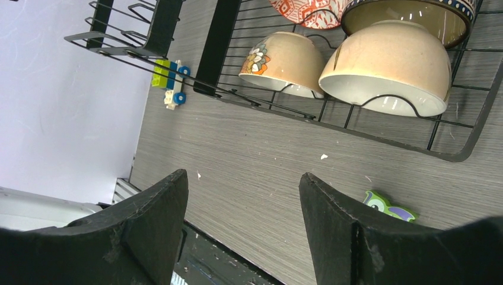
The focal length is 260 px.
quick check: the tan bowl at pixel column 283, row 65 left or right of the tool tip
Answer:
right
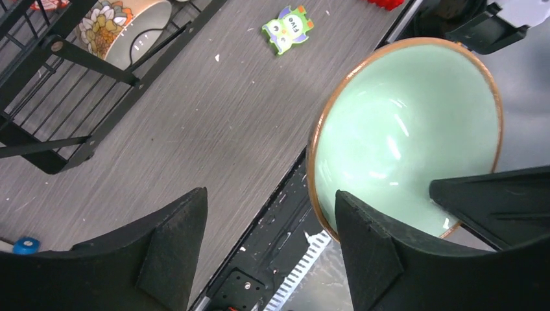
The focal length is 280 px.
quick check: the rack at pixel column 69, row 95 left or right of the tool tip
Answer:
left
